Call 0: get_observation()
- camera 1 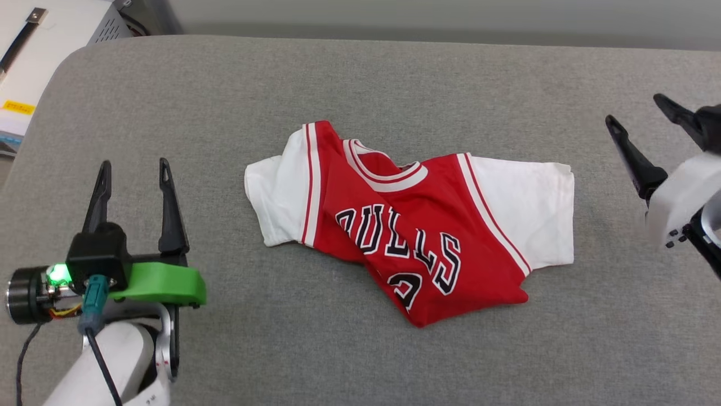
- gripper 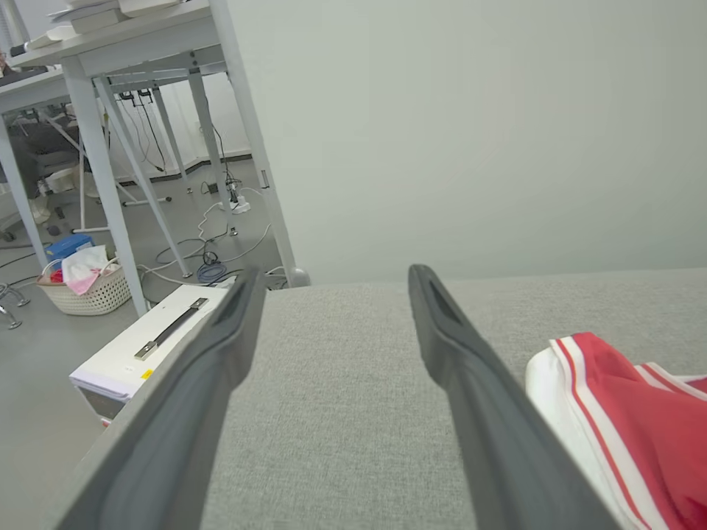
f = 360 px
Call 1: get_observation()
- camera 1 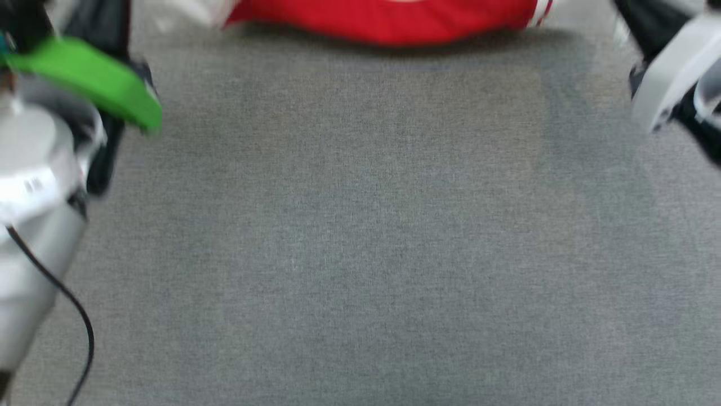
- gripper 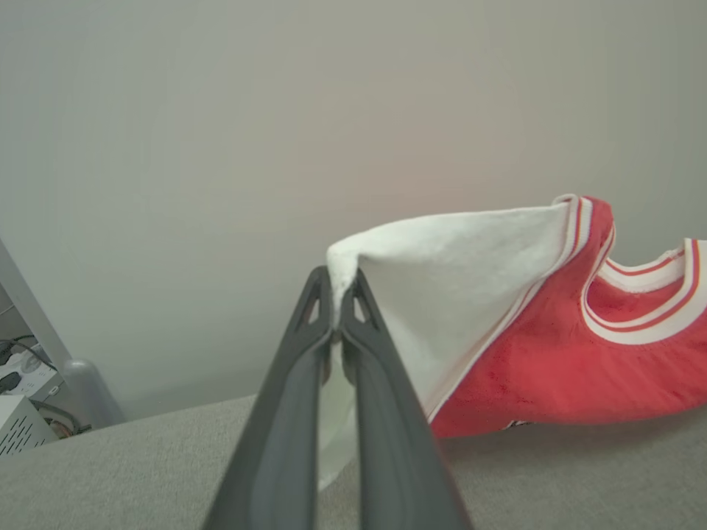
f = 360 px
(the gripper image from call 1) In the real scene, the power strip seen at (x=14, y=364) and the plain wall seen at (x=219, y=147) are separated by 78.1 cm, point to point.
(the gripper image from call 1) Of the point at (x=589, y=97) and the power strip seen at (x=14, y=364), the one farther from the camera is the power strip seen at (x=14, y=364).
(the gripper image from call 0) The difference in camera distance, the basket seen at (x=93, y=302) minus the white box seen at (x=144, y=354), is 43.2 cm.
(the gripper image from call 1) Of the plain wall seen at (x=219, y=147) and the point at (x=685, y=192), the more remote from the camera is the point at (x=685, y=192).
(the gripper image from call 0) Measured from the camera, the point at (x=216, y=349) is 7.6 cm away.
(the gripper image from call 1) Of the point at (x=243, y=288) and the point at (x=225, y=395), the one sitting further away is the point at (x=225, y=395).
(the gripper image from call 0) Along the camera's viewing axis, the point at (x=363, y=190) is 62.4 cm out.
